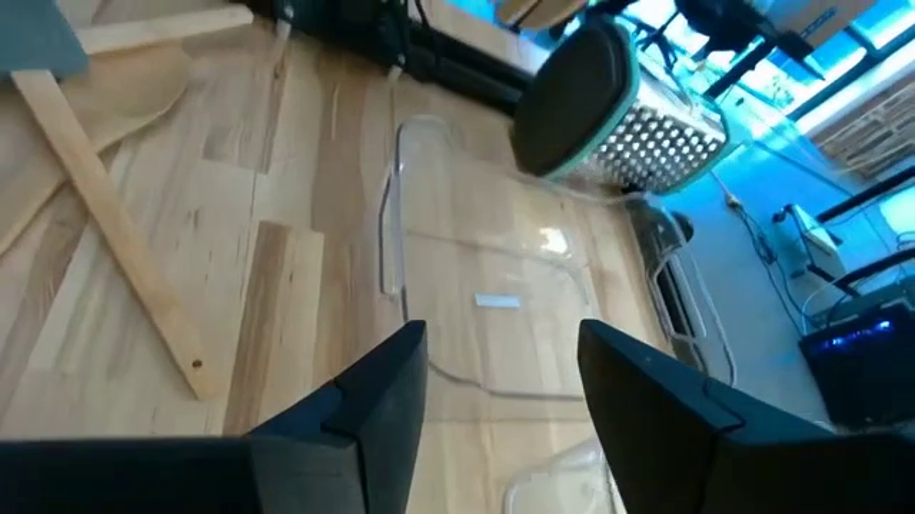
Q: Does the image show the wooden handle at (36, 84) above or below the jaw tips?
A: above
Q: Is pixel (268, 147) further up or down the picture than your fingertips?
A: up
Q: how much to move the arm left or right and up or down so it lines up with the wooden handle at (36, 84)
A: left 25.8 cm, up 5.6 cm
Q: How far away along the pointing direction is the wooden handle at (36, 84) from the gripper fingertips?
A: around 18.4 cm
